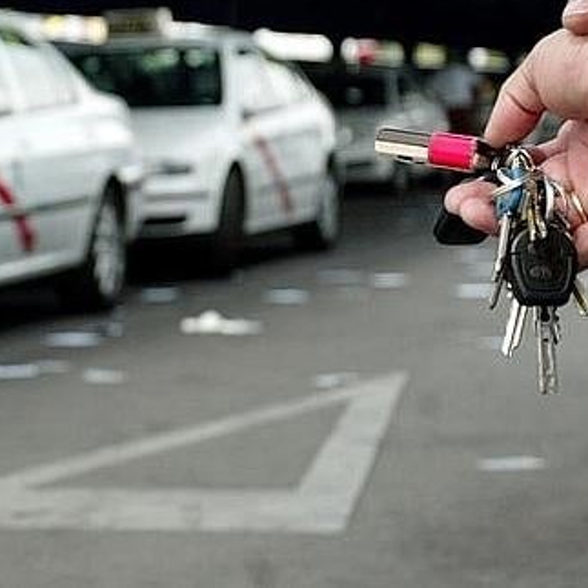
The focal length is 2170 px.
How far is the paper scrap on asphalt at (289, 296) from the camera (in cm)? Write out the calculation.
Edge pixels: (265, 296), (309, 296)
True span ≈ 25.0 cm
Span in pixels = 309 - 265 = 44 px
Depth = focal length × true span / span in pixels = 2170 × 25.0 / 44 = 1233.0 cm
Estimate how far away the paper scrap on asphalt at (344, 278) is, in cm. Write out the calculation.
Edge pixels: (316, 276), (366, 277)
True span ≈ 31.1 cm
Span in pixels = √((366 - 316)² + (277 - 276)²) = 50 px
Depth = focal length × true span / span in pixels = 2170 × 31.1 / 50 = 1349.7 cm
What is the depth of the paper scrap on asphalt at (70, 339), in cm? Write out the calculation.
Edge pixels: (44, 339), (102, 339)
True span ≈ 27.4 cm
Span in pixels = 102 - 44 = 58 px
Depth = focal length × true span / span in pixels = 2170 × 27.4 / 58 = 1025.1 cm
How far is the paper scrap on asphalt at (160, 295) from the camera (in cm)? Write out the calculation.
Edge pixels: (139, 296), (180, 294)
True span ≈ 23.4 cm
Span in pixels = √((180 - 139)² + (296 - 294)²) = 41 px
Depth = focal length × true span / span in pixels = 2170 × 23.4 / 41 = 1238.5 cm
